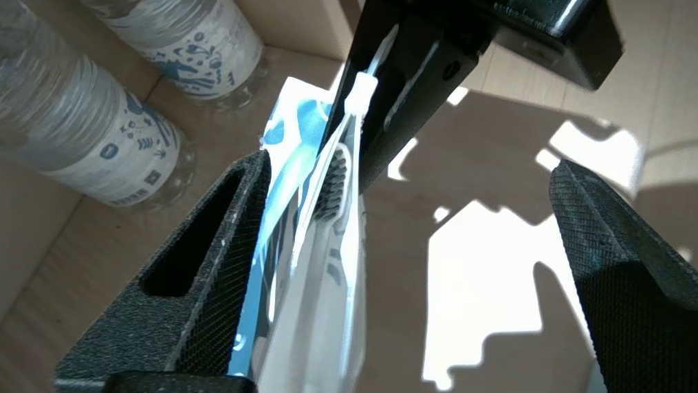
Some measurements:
Say the depth of point (195, 39).

Estimated at 27.2 centimetres.

Where along the depth axis is point (458, 313), counting from the camera?

I'd say 24.4 centimetres.

distance from camera to point (286, 16)?

It's about 30.6 centimetres away.

How much distance separates the camera from point (536, 326)?

The camera is 23.2 centimetres from point (536, 326).

If you measured straight from point (195, 39) to point (536, 326) with a ruler, what would you get?

~25.4 centimetres

